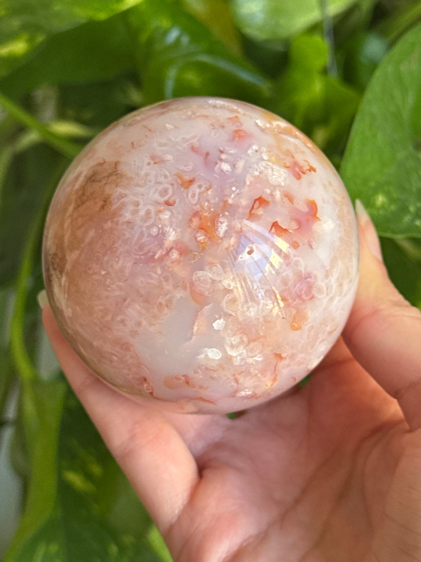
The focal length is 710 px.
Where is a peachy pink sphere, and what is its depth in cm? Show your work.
Position in the image: (202, 254)
Edge pixels: (56, 194), (345, 315)
Span in pixels = sqrt((345 - 56)**2 + (315 - 194)**2) = 313 px
Actual span ~ 6.9 cm
Distance from the camera = focal length * actual span / span in pixels = 710 * 6.9 / 313 = 15.7 cm
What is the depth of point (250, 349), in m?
0.156
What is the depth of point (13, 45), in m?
0.188
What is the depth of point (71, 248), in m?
0.159
